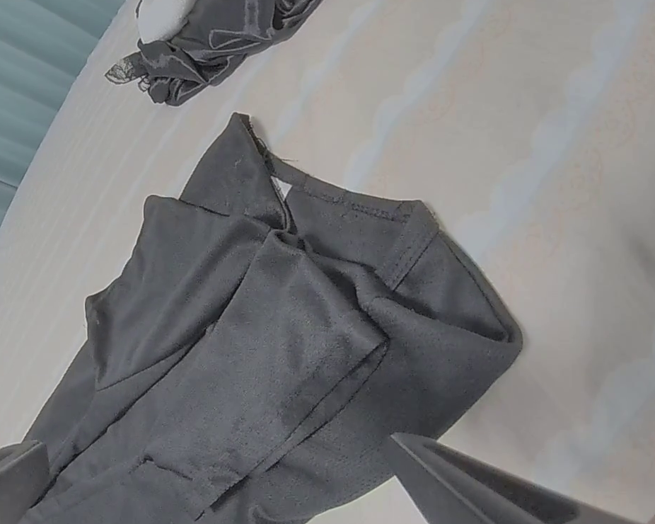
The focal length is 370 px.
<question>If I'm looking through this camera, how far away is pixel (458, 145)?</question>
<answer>Maybe 16.8 centimeters.</answer>
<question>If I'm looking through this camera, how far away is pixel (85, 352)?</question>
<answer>Maybe 27.4 centimeters.</answer>
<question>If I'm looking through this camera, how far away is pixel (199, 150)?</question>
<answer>Maybe 29.5 centimeters.</answer>
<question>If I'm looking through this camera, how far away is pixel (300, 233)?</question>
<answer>Maybe 19.9 centimeters.</answer>
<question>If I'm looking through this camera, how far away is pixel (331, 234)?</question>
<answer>Maybe 18.8 centimeters.</answer>
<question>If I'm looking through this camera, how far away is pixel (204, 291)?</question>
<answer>Maybe 20.5 centimeters.</answer>
